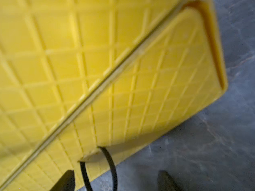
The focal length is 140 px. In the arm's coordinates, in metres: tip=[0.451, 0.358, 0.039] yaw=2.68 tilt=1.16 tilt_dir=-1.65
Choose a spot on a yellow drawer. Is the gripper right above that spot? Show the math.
Yellow drawer: at (152, 94)
Spot straight below the gripper: (136, 177)
Offset right in the image ≈ 0.045 m
Offset up in the image ≈ 0.031 m
Image right, in the arm's axes = (cos(yaw), sin(yaw)) = (cos(2.68), sin(2.68)) = (-0.895, 0.445)
Image up, in the arm's axes = (-sin(yaw), cos(yaw)) = (-0.445, -0.895)
Move = offset right × image right + offset up × image up = 0.045 × (-0.895, 0.445) + 0.031 × (-0.445, -0.895) = (-0.054, -0.008) m
Goal = tip + move = (0.451, 0.358) + (-0.054, -0.008) = (0.397, 0.350) m
Length of the move = √((-0.054)² + (-0.008)²) = 0.055 m
Lined up (within 0.02 m)? 0.055 ≥ 0.02, so no
